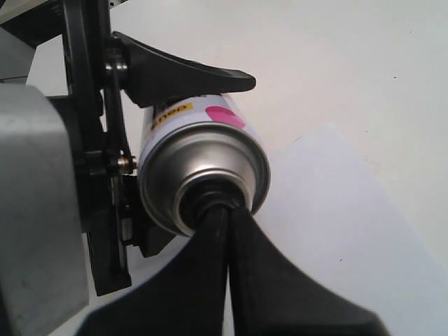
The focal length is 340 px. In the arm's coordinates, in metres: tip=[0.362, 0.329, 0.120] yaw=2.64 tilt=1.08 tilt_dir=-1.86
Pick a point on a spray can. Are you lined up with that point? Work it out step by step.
Spray can: pixel (198, 143)
Where the gripper would land if lowered vertically: (301, 334)
Offset right in the picture ≈ -0.007 m
Offset up in the picture ≈ 0.042 m
Picture right, in the arm's axes = (cos(yaw), sin(yaw)) = (cos(2.64), sin(2.64)) = (-0.877, 0.481)
Picture up, in the arm's axes = (-sin(yaw), cos(yaw)) = (-0.481, -0.877)
Move = offset right × picture right + offset up × picture up = -0.007 × (-0.877, 0.481) + 0.042 × (-0.481, -0.877) = (-0.014, -0.040) m
New position = tip + move = (0.362, 0.329) + (-0.014, -0.040) = (0.348, 0.289) m
Distance to move = √((-0.014)² + (-0.040)²) = 0.042 m
Lined up (within 0.02 m)? 0.042 ≥ 0.02, so no
